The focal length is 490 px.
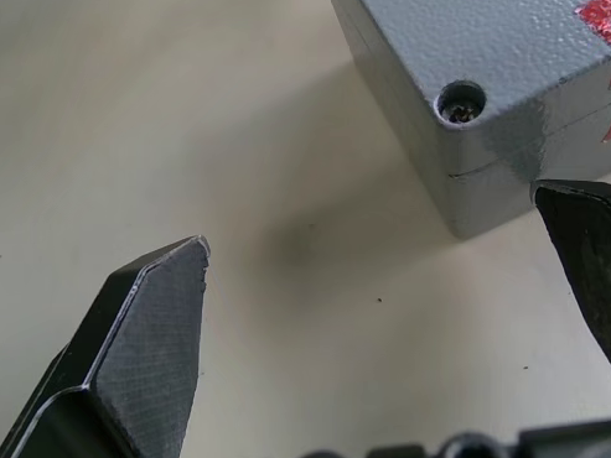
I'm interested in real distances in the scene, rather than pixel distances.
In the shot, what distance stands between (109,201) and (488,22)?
0.112m

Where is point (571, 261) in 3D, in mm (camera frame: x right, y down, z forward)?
(49, 6, 88)

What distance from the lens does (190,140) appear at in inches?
5.52

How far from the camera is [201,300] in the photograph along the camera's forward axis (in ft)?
0.320

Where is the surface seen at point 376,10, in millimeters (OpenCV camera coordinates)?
(12, -36, 77)

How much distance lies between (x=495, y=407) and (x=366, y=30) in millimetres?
79

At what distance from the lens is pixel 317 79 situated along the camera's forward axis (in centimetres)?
13.6

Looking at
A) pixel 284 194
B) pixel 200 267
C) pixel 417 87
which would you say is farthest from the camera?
pixel 284 194

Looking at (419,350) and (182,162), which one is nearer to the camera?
(419,350)

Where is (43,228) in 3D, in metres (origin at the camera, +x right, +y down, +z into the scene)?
(-0.076, 0.000, 0.145)

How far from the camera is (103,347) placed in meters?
0.065

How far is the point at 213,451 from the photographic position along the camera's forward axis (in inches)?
4.25

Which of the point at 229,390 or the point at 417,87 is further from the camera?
the point at 229,390

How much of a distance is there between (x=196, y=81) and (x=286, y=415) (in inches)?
3.87

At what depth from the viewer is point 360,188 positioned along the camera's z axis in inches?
4.83

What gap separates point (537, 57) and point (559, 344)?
0.061 m

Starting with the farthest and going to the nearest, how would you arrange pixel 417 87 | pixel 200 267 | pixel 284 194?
pixel 284 194 > pixel 200 267 > pixel 417 87

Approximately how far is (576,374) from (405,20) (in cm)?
7.7

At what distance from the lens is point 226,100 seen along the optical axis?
14.2 cm

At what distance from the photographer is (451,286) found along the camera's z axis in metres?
0.109

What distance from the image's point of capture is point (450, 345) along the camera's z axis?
0.345 feet

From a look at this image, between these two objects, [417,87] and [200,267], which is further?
[200,267]

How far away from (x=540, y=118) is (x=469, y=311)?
49 mm
